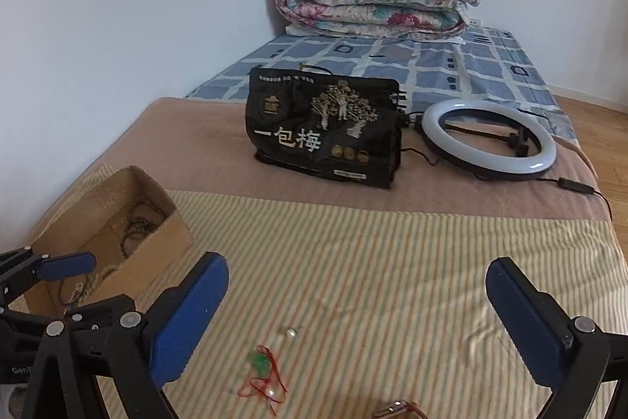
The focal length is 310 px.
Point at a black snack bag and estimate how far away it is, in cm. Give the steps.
Location: (324, 131)
Edges: (318, 177), (331, 73)
Span in the image = √((331 - 318)² + (177 - 73)²) = 105 px
Physical span ≈ 15.2 cm
Depth = focal length × physical span / span in the image = 310 × 15.2 / 105 = 44.9 cm
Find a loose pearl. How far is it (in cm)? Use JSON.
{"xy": [291, 332], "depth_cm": 27.1}
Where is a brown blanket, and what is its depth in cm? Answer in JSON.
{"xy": [200, 136], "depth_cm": 56.6}
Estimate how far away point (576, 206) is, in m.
0.386
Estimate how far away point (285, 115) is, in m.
0.448
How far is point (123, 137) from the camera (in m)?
0.569
